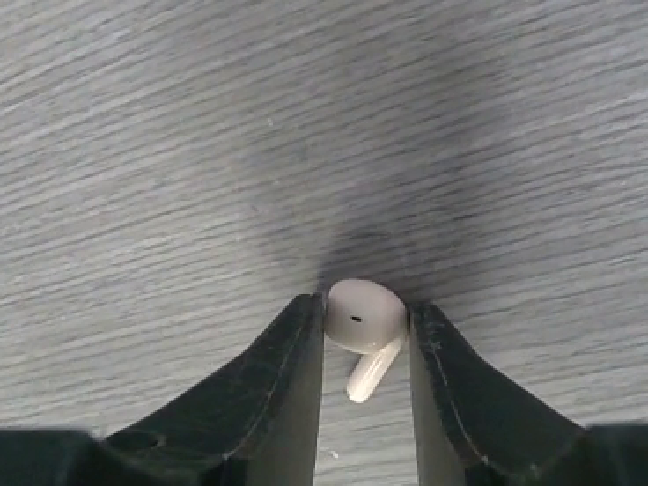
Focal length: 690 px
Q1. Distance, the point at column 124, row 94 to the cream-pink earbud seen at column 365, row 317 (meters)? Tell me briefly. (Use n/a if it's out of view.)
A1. Best guess: 0.069 m.

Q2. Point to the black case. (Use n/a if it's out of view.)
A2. n/a

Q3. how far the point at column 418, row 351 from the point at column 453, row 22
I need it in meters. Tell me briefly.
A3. Roughly 0.059 m in a straight line.

